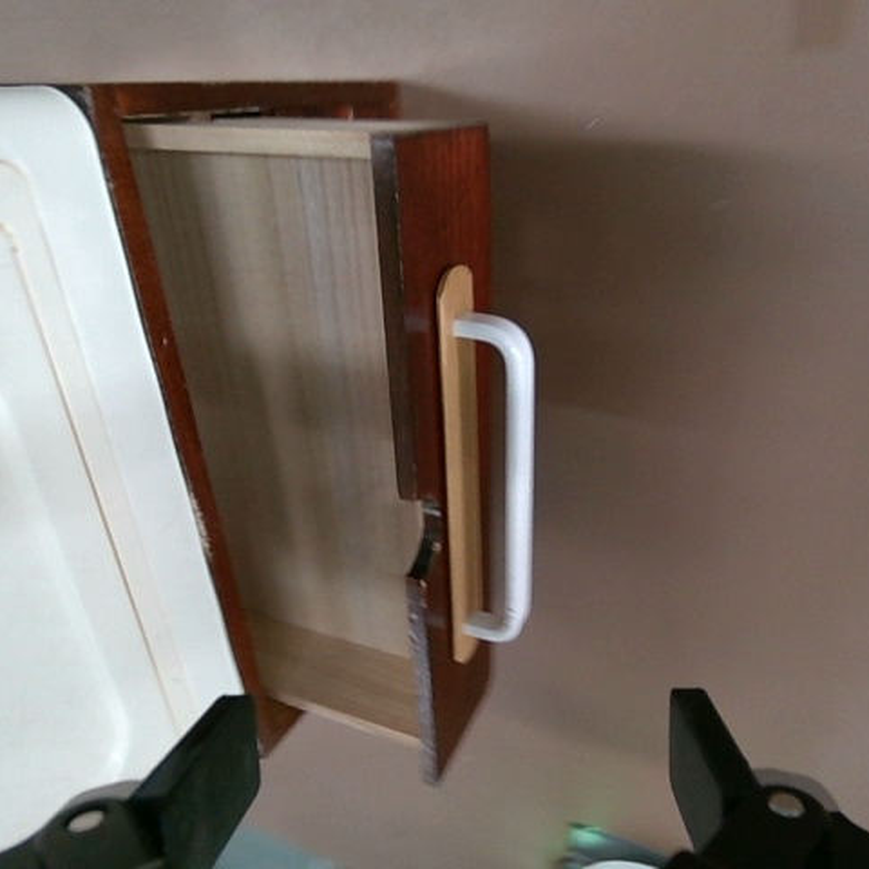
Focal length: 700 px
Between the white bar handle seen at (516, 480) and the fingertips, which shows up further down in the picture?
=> the fingertips
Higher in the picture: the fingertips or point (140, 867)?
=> the fingertips
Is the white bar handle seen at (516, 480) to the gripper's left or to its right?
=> right
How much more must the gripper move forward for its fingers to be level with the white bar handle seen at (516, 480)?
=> approximately 0.15 m
